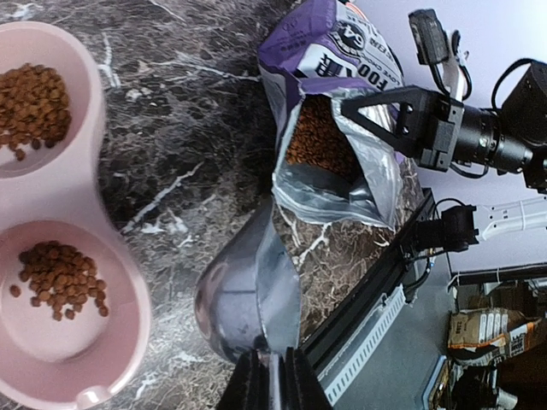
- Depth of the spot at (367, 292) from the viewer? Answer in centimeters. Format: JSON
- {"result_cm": 43.7}
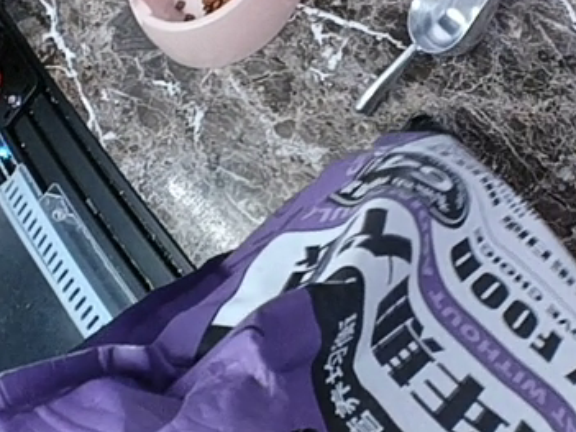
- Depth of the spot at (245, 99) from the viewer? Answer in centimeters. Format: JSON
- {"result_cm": 44.7}
